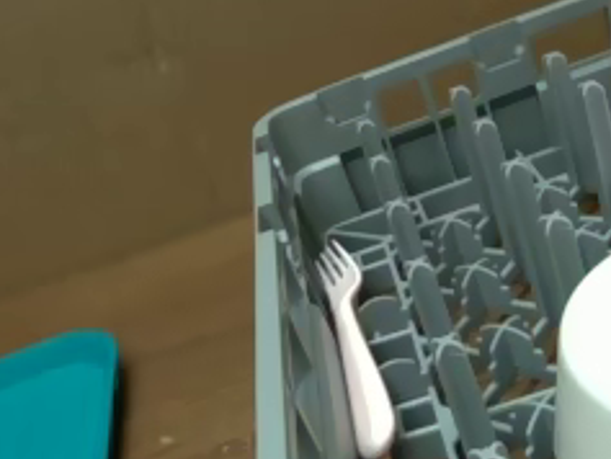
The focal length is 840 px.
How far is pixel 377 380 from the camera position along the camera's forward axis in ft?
1.16

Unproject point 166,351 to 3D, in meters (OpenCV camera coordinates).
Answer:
(-0.086, 0.075, 0.515)

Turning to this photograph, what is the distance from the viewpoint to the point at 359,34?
589 mm

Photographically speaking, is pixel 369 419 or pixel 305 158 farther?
pixel 305 158

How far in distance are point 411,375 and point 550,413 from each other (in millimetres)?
72

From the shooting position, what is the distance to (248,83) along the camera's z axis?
60.7 centimetres

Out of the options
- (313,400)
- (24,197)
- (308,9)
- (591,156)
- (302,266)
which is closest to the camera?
(313,400)

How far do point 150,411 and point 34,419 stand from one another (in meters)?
0.08

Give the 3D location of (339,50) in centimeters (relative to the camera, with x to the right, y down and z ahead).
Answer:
(2.3, -12.8, 59.4)

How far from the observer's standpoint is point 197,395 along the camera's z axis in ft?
1.53

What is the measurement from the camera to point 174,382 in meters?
0.48

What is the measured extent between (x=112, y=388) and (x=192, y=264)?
0.513 ft

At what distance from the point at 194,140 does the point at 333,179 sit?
0.16m

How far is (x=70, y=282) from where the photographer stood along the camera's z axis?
2.185 feet

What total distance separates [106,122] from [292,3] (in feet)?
0.54

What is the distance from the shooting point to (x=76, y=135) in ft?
2.06

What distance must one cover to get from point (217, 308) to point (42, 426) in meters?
0.13

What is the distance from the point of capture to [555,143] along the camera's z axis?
0.50 m

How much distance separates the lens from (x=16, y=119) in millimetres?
624

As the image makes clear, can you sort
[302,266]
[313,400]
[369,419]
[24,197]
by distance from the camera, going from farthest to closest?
[24,197], [302,266], [369,419], [313,400]

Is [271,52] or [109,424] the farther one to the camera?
[271,52]

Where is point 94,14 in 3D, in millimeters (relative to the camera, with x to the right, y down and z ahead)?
(-150, -153, 586)
